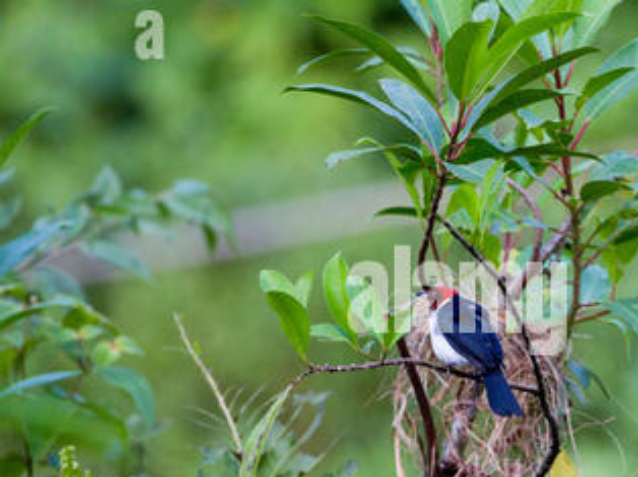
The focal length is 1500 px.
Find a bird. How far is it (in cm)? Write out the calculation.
Location: (470, 344)
Edges: (431, 287), (517, 415)
Size in the image = √((517 - 431)² + (415 - 287)²) = 154 px
Physical size ≈ 16.1 cm
Distance = focal length × physical size / size in the image = 1500 × 16.1 / 154 = 156.8 cm
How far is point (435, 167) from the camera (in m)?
1.375
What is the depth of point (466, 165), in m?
1.398
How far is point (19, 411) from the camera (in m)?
1.555
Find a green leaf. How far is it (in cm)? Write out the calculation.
Location: (358, 100)
Edges: (289, 86), (431, 145)
Size in the image = √((431 - 289)² + (145 - 86)²) = 154 px
Physical size ≈ 14.0 cm
Distance = focal length × physical size / size in the image = 1500 × 14.0 / 154 = 136.4 cm
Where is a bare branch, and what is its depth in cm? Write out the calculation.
Location: (395, 364)
Edges: (301, 372), (535, 388)
Size in the image = √((535 - 301)² + (388 - 372)²) = 235 px
Physical size ≈ 21.4 cm
Distance = focal length × physical size / size in the image = 1500 × 21.4 / 235 = 136.6 cm
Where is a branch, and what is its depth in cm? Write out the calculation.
Location: (535, 368)
Edges: (450, 222), (545, 475)
Size in the image = √((545 - 450)² + (475 - 222)²) = 270 px
Physical size ≈ 26.0 cm
Distance = focal length × physical size / size in the image = 1500 × 26.0 / 270 = 144.4 cm
